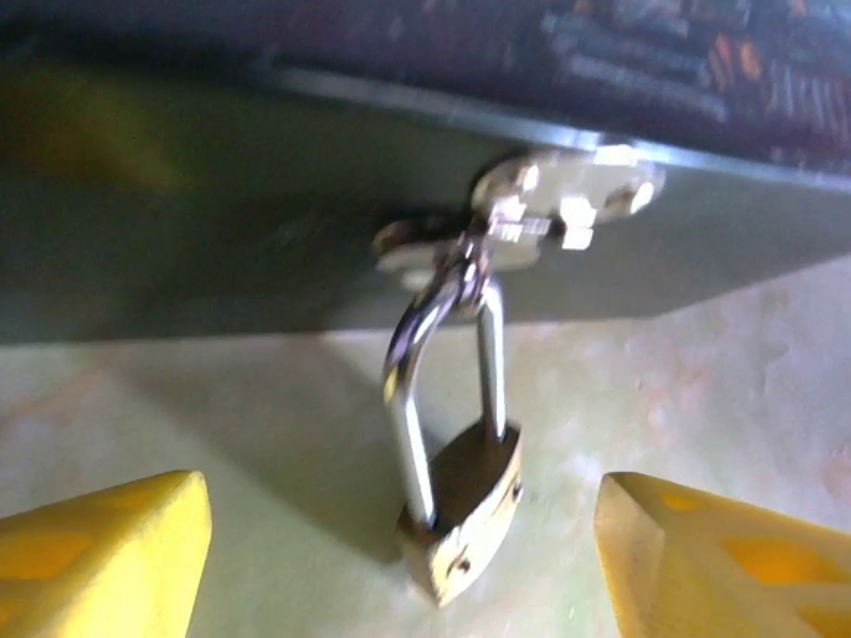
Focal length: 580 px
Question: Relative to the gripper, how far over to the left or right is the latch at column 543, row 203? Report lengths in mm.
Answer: 15 right

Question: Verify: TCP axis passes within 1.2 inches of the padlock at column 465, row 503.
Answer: yes

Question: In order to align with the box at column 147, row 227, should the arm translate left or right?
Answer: left

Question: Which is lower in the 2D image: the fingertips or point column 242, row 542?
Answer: point column 242, row 542

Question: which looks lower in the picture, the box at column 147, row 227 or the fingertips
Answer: the fingertips

